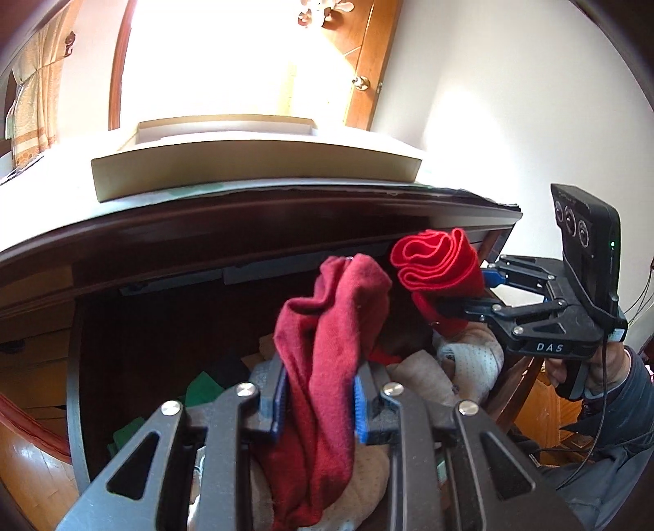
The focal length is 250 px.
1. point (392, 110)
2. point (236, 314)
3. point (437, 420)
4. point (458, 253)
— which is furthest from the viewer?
point (392, 110)

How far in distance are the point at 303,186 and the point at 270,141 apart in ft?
0.133

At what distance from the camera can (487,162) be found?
0.762m

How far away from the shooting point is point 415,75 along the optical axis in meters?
0.734

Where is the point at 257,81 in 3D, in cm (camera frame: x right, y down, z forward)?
(-33.6, -107.8, 101.5)

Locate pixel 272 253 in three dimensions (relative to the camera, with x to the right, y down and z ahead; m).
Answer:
(-0.033, -0.019, 0.173)

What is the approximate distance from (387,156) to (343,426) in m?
0.222

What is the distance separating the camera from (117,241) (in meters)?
0.105

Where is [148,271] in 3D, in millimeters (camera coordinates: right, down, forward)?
(-105, -6, 127)

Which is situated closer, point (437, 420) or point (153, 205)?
point (437, 420)

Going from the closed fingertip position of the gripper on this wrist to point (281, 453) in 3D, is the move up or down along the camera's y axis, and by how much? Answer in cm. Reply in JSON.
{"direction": "down", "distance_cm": 3.2}

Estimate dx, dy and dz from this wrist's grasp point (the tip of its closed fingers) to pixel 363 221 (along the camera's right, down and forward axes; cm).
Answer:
(3.7, -8.3, 7.0)

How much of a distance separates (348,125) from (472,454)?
114.9 centimetres

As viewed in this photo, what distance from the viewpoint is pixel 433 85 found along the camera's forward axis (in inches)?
28.59

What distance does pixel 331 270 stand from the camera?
0.112 meters

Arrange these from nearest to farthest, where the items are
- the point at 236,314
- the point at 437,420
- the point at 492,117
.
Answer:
1. the point at 437,420
2. the point at 236,314
3. the point at 492,117

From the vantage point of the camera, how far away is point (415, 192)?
22.6 cm

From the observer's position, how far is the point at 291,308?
10.4cm

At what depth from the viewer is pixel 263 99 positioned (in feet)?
3.488

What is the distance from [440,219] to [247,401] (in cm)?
28.1

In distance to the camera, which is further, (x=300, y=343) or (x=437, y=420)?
(x=300, y=343)

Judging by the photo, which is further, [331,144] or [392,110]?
[392,110]

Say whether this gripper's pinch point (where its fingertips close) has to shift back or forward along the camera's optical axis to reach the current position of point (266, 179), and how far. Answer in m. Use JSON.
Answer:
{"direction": "forward", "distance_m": 0.034}

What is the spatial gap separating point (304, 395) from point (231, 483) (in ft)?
0.167

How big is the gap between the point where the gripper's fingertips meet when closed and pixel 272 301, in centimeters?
17.0

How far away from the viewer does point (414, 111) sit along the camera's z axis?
83.7 centimetres

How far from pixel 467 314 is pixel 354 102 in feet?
3.445
